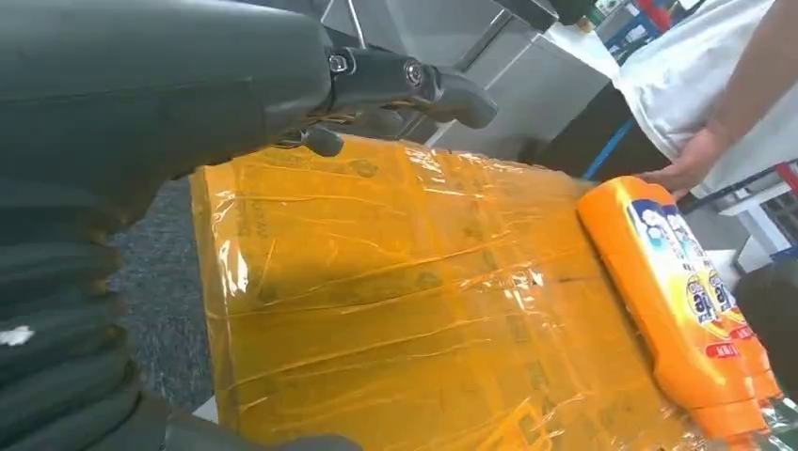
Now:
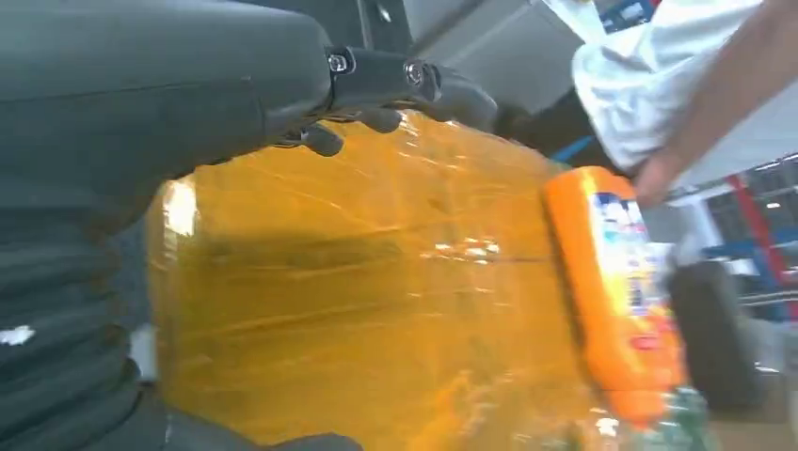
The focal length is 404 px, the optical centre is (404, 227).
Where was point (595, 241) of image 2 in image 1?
[642, 248]
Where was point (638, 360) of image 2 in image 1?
[717, 370]
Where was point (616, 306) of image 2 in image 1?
[680, 314]
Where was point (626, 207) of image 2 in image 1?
[668, 212]
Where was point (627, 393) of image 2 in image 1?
[714, 409]
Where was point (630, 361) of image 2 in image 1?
[709, 371]
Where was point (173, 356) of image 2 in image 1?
[234, 398]
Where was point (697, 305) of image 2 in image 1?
[777, 309]
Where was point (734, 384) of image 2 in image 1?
out of view
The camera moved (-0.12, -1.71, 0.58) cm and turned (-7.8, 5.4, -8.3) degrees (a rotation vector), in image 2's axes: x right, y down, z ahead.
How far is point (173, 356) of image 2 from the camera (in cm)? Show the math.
Match in image 1: (234, 398)
Lens distortion: small
Without the rotation = (234, 398) rotated by (7.8, -5.4, 8.3) degrees = (176, 314)
Shift in y = 314 - 356 = -42 px
Pixels from centre = 314 - 227 = 87 px
Depth = (focal length * move down - pixels from centre * move ahead) / shift = (404 * (-1.71) - 87 * 0.58) / (-42) = (-690.84 - 50.46) / (-42) = -741.3 / (-42) = 17.6 cm
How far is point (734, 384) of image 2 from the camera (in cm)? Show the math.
Match in image 1: out of view, so can't triangulate
Depth ~ 70.1 cm
